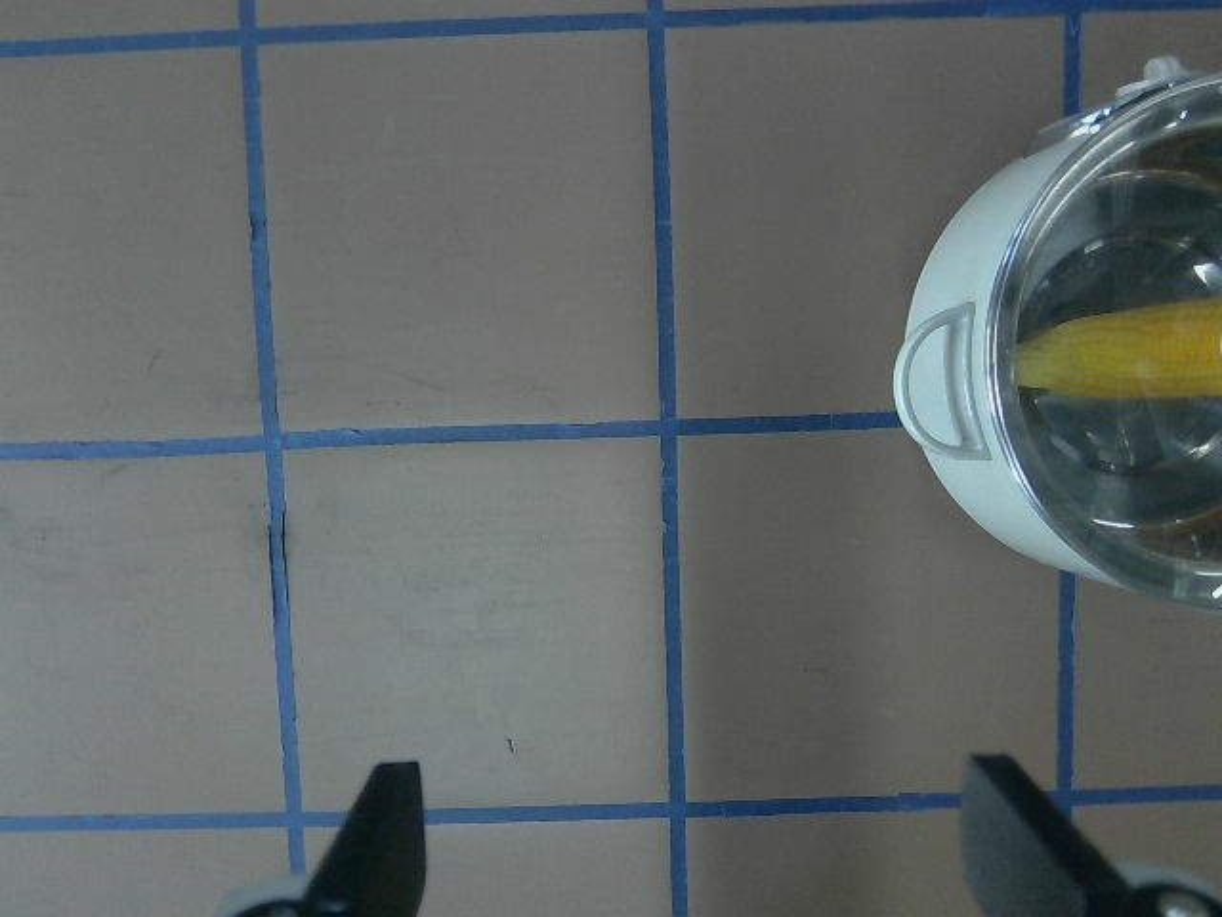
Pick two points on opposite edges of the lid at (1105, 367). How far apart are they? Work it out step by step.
Actual span ~ 20.1 cm
Opposite edges: (1105, 123), (1105, 572)
Span in the image = 572 - 123 = 449 px
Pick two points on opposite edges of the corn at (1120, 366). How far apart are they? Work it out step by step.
Actual span ~ 4.3 cm
Opposite edges: (1117, 315), (1123, 398)
Span in the image = sqrt((1123 - 1117)**2 + (398 - 315)**2) = 83 px
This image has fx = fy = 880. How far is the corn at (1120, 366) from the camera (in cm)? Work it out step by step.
Distance = focal length * actual span / span in the image = 880 * 4.3 / 83 = 45.6 cm
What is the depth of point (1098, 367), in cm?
44.1
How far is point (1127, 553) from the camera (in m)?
0.41
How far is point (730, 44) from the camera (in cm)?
51.6
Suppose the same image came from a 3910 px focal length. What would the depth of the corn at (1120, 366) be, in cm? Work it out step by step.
Distance = focal length * actual span / span in the image = 3910 * 4.3 / 83 = 202.6 cm
